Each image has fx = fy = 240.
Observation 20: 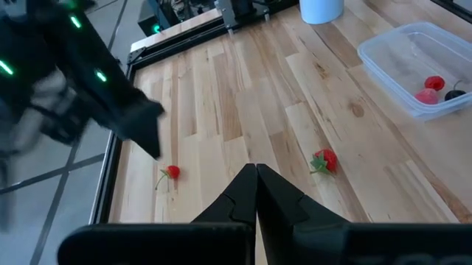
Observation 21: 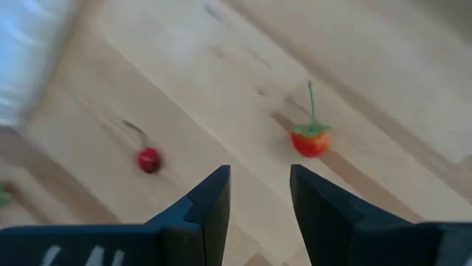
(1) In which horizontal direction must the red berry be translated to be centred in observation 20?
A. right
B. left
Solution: B
